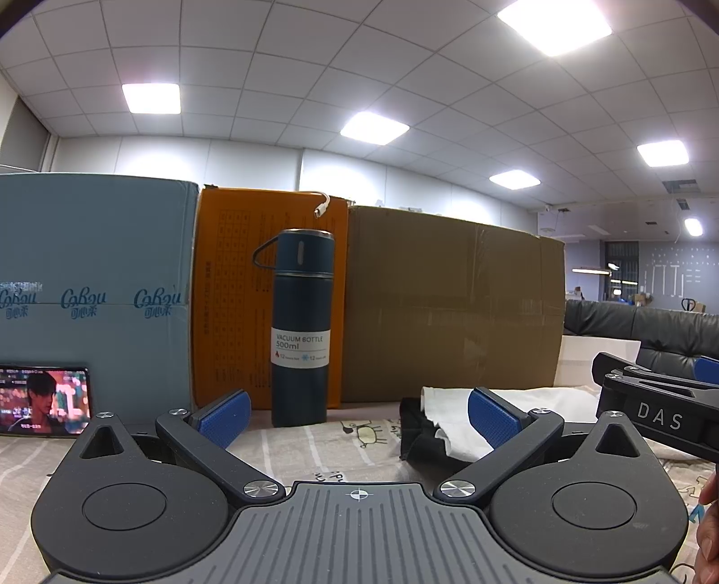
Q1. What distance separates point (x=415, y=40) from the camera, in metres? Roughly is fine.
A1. 1.73 m

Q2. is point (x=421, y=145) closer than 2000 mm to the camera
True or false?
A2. False

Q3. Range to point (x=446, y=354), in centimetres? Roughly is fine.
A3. 49 cm

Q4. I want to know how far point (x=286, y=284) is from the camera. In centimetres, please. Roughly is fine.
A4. 33 cm

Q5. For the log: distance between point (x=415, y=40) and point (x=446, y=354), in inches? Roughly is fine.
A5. 90 in

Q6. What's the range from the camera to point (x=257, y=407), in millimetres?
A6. 404 mm

